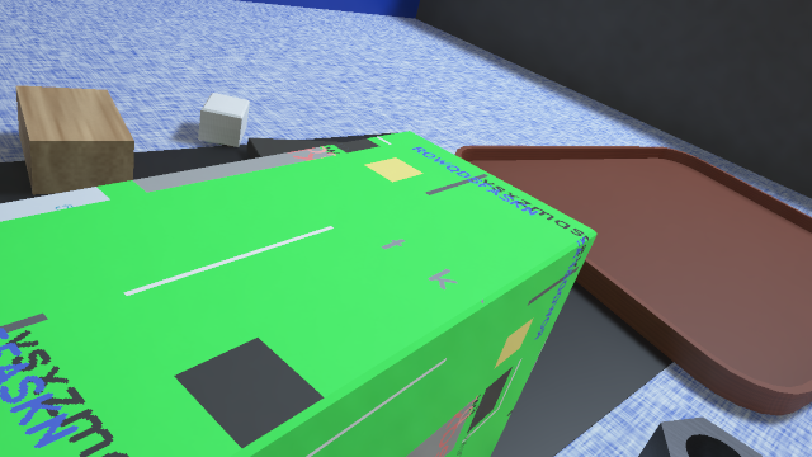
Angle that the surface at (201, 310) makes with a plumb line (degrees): 90
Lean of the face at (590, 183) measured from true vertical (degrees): 90
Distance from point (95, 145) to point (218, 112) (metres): 0.09
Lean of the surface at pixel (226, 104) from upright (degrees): 90
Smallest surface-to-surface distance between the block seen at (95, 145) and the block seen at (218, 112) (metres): 0.05
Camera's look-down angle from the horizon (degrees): 28
